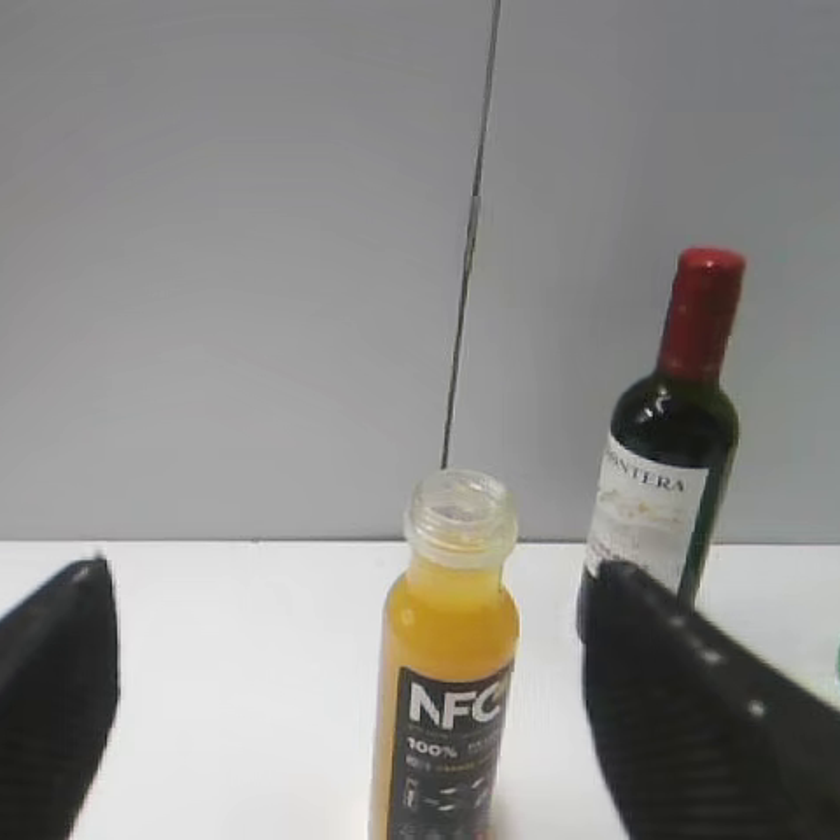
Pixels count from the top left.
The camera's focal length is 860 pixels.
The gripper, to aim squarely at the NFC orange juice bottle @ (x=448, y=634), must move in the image down.
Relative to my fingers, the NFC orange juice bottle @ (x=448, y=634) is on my right.
